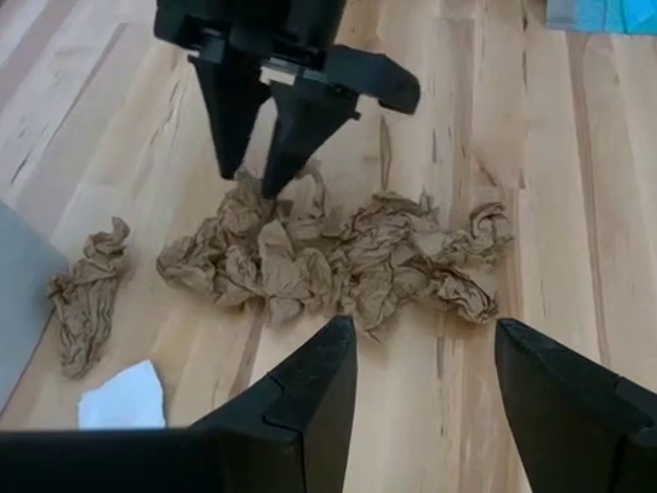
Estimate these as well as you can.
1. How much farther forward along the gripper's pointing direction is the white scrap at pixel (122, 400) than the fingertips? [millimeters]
138 millimeters
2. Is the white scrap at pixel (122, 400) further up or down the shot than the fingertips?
down
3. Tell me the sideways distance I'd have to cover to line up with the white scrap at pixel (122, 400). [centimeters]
17.4 centimeters left
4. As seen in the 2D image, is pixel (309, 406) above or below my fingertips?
below
